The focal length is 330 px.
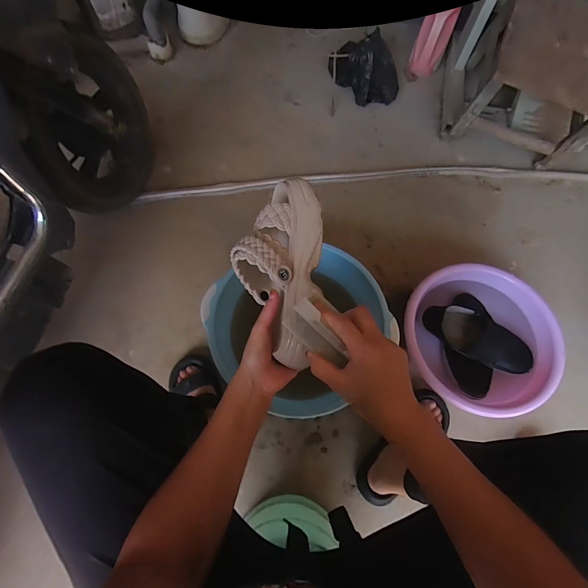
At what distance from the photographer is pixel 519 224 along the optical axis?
102.0 cm

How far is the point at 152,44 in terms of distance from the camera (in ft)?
3.778

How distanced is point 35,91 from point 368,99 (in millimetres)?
925

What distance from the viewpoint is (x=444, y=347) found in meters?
0.799

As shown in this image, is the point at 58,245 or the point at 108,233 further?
the point at 108,233

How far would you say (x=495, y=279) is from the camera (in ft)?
2.526

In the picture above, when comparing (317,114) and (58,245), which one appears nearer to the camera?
(58,245)

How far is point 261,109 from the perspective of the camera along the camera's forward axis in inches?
44.66

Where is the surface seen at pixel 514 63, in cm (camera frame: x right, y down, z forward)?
(53.5, -56.0, 81.1)

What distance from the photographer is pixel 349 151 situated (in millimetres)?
1082

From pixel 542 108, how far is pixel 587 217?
364mm

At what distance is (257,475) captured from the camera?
729mm

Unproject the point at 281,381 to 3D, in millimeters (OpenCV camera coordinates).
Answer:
(-17, 118, 447)

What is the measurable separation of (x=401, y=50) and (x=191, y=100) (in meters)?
0.797

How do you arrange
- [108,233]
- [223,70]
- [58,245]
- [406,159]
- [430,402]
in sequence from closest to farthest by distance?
1. [58,245]
2. [430,402]
3. [108,233]
4. [406,159]
5. [223,70]

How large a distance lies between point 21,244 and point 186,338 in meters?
0.385

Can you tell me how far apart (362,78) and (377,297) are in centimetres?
79.3

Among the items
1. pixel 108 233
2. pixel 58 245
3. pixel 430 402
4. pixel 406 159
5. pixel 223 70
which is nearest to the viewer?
pixel 58 245

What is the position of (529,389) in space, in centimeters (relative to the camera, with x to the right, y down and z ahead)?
(50.5, 20.5, 71.5)

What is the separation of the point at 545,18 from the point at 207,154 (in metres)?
0.960

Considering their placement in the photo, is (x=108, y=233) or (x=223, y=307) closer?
(x=223, y=307)

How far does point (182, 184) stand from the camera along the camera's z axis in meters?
1.014

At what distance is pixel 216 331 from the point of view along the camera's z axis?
685mm
